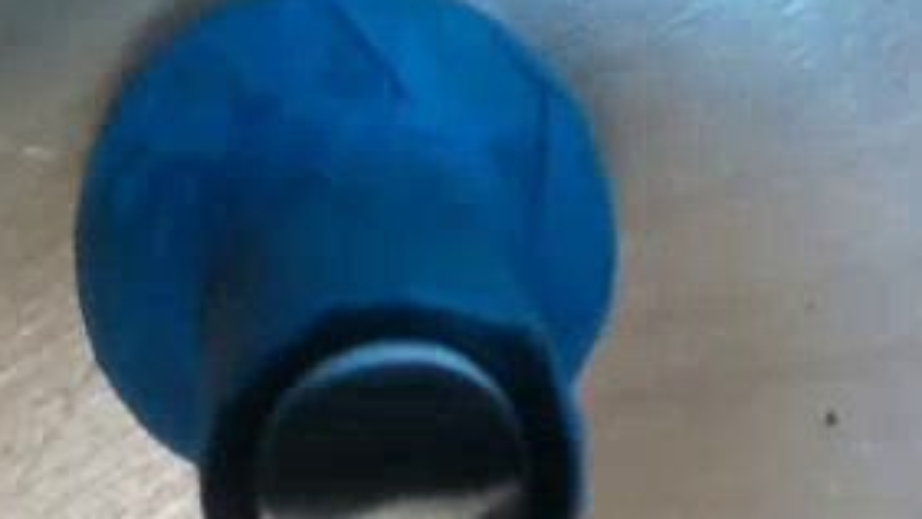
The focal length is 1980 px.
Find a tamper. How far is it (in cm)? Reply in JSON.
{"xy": [336, 185], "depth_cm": 15.3}
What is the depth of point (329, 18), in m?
0.179
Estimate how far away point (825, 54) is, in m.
0.193
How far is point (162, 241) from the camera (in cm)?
17.1
